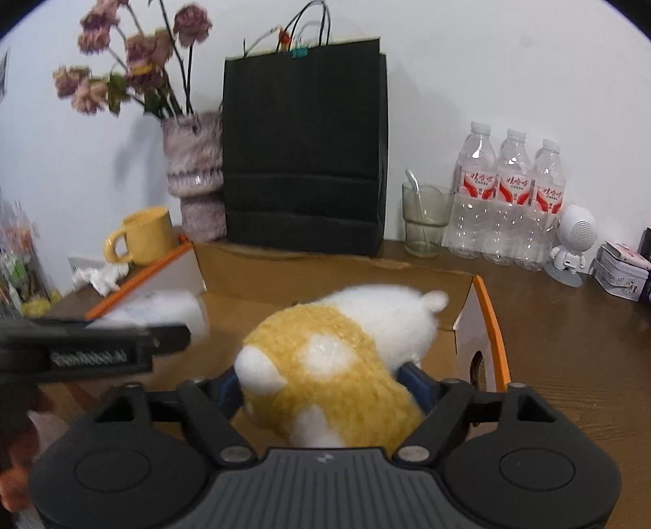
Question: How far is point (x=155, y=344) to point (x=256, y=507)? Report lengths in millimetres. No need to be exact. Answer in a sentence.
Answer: distance from point (x=155, y=344) to point (x=256, y=507) is roughly 124 millimeters

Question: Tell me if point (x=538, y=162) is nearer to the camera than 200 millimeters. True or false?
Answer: False

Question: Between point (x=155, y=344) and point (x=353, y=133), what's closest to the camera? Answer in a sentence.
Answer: In this photo, of point (x=155, y=344) and point (x=353, y=133), the one closer to the camera is point (x=155, y=344).

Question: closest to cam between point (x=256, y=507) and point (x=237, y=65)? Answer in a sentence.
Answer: For point (x=256, y=507) versus point (x=237, y=65), closer to the camera is point (x=256, y=507).

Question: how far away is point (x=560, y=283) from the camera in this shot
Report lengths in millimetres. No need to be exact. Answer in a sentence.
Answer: Relative to the camera, point (x=560, y=283) sits at a depth of 403 millimeters.

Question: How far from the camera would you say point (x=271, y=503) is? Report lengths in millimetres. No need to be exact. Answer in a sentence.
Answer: Point (x=271, y=503) is at a depth of 42 millimeters.

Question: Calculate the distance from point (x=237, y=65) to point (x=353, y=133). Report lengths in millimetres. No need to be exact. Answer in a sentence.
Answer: A straight line from point (x=237, y=65) to point (x=353, y=133) would be 221 millimeters long.

